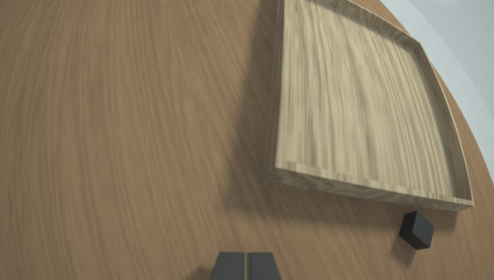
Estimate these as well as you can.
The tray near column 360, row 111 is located twelve centimetres from the end effector's fingertips.
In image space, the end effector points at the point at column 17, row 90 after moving up.
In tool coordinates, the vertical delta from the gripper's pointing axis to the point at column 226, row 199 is two centimetres up.
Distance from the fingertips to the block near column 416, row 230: eleven centimetres.
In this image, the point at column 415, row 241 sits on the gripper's right.
